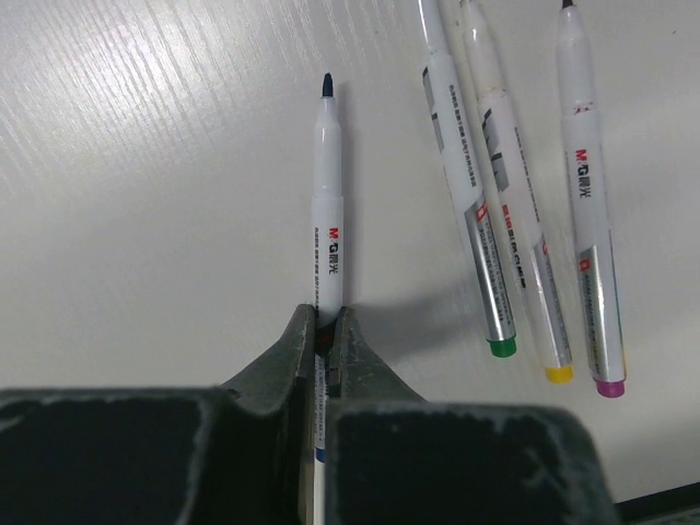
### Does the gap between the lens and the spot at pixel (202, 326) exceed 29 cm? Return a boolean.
False

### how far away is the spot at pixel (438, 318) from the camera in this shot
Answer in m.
0.151

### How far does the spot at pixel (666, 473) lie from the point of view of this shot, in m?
0.168

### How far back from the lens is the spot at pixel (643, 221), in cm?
14.0

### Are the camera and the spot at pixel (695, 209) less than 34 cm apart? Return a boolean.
True

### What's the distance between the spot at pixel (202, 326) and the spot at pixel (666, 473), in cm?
18.9

